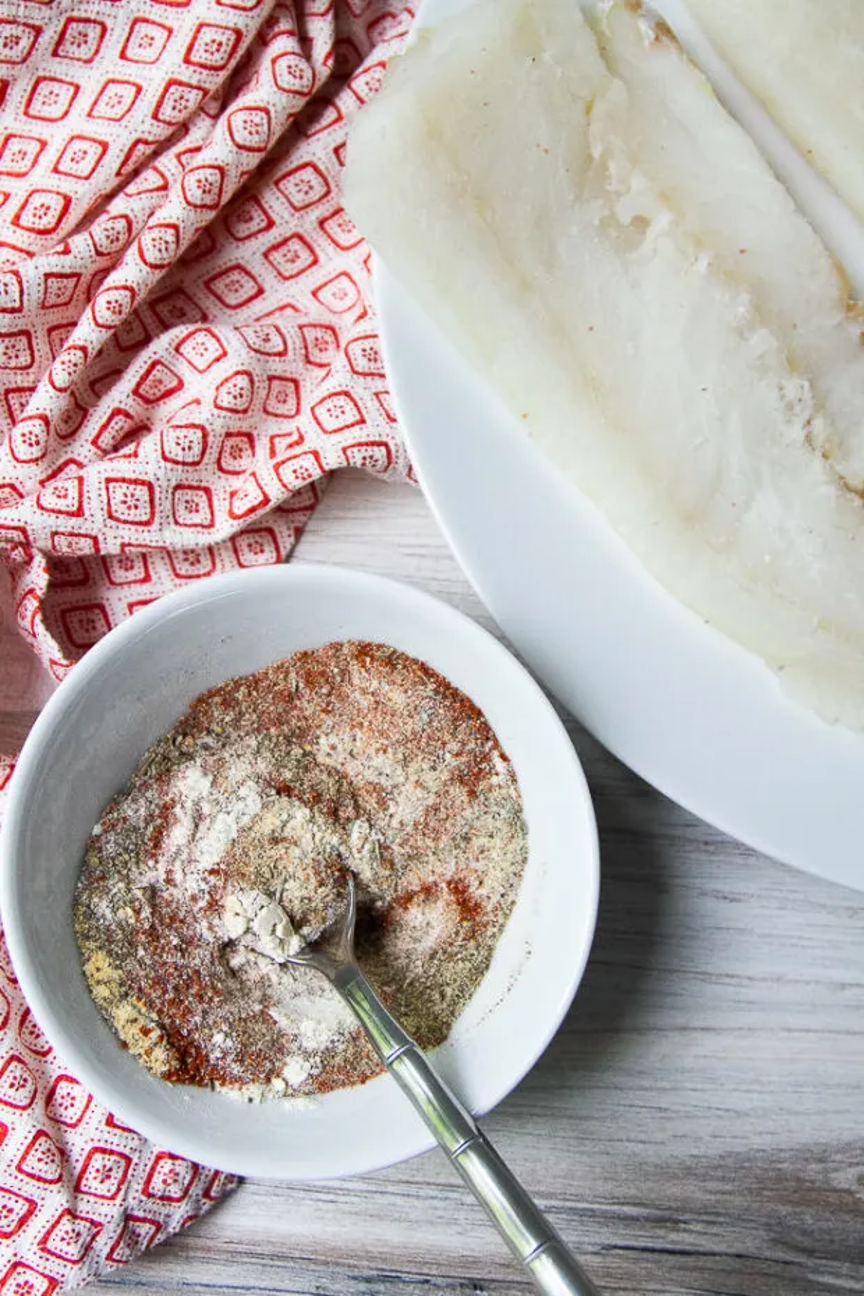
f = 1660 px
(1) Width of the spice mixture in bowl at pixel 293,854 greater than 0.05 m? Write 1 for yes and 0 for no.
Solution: 1
